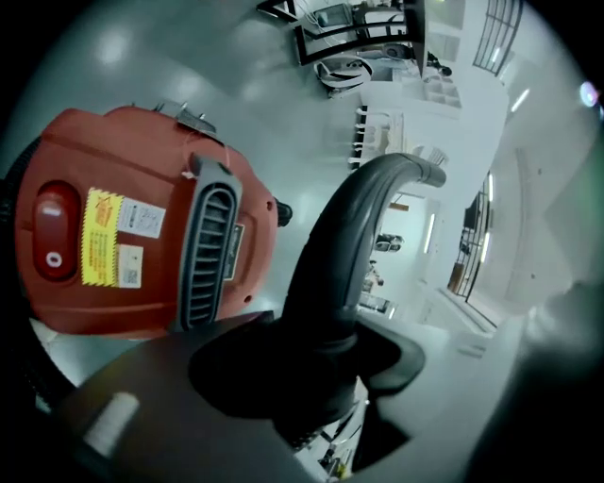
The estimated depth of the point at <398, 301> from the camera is 445 cm.
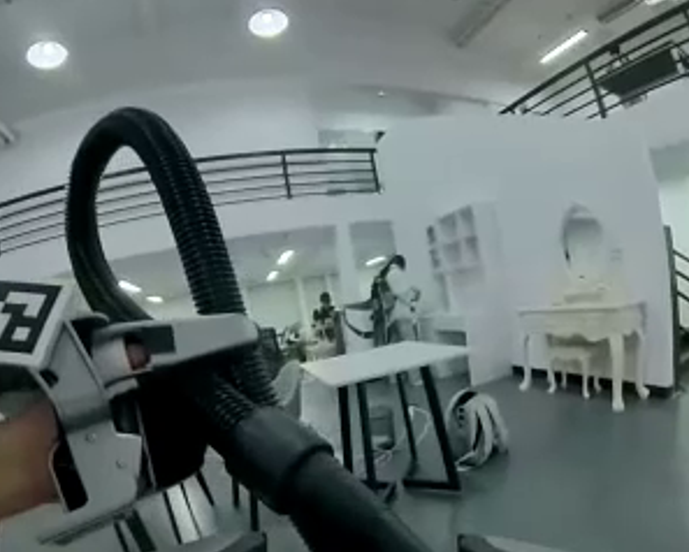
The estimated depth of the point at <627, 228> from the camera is 238 cm.
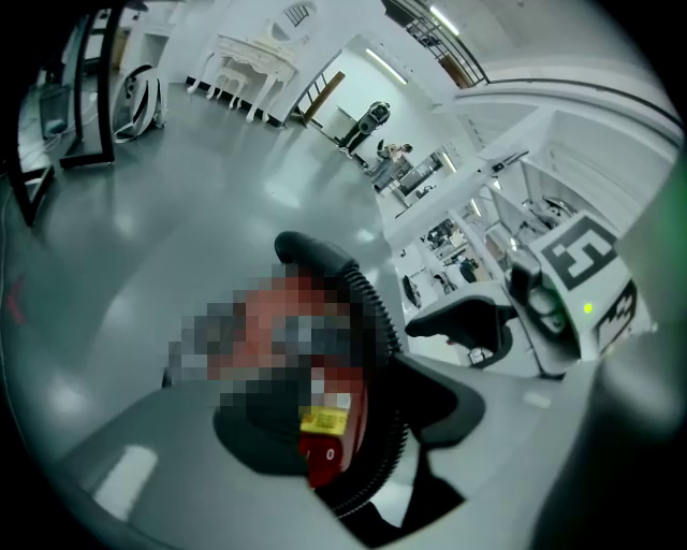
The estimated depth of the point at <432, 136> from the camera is 353 cm.
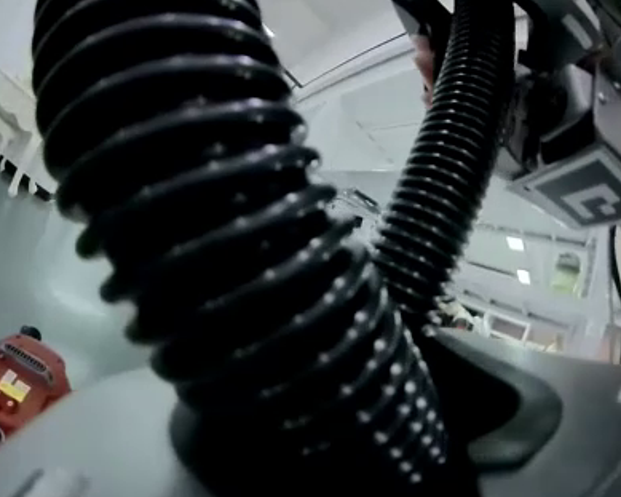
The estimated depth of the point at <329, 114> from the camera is 216 cm.
